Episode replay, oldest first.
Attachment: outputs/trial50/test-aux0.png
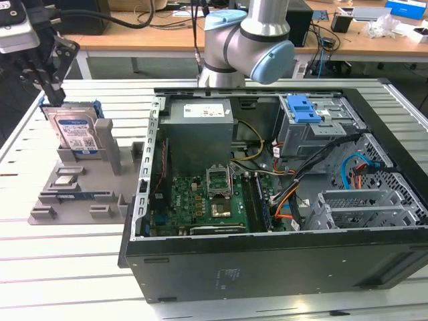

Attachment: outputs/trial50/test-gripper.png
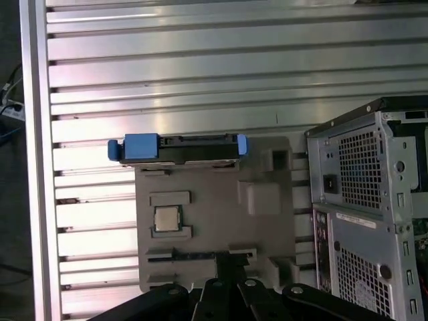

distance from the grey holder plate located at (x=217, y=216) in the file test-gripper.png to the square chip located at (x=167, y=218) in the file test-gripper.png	6.7 cm.
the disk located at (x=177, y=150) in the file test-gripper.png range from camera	22.2 cm.
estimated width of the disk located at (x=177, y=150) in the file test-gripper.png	2.3 cm.
